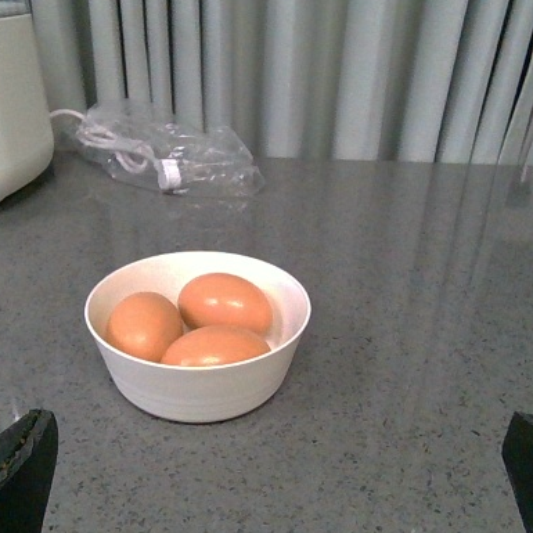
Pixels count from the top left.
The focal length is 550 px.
Looking down the gripper's axis, how far ahead of the tips is the white bowl near (x=198, y=381)?
(1) 20.8 cm
(2) 34.5 cm
(3) 12.5 cm
Answer: (3)
So is the white bowl near (x=198, y=381) left of the fingers, or right of them?
(1) left
(2) right
Answer: (1)
